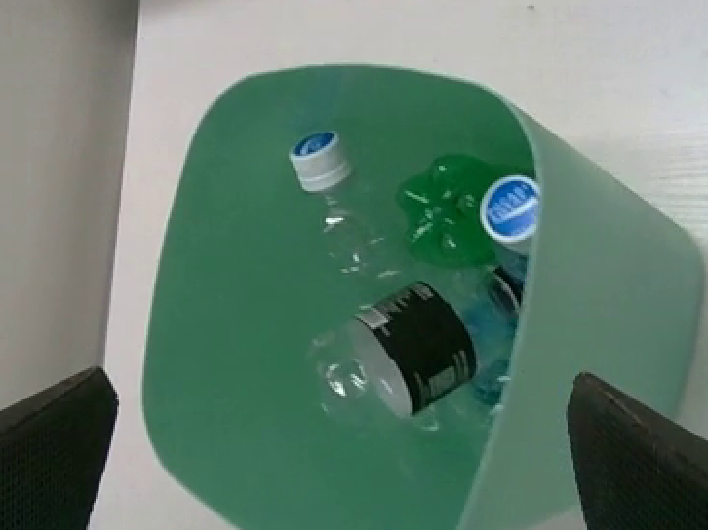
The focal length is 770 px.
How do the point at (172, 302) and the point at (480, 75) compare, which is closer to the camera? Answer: The point at (172, 302).
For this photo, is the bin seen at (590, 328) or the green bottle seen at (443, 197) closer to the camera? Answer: The bin.
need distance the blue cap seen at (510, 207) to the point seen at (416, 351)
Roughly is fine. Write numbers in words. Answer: Ten centimetres.
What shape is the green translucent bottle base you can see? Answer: Flower-like, with rounded lobes
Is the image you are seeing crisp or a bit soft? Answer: The image is a bit soft, with fine details slightly blurred.
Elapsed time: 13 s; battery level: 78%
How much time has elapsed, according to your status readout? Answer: The elapsed time is 13 s.
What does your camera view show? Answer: It shows a green bin holding several plastic bottles on a pale surface, with dark gripper fingers at the lower left and right edges.
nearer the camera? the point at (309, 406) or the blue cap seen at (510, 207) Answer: The blue cap seen at (510, 207).
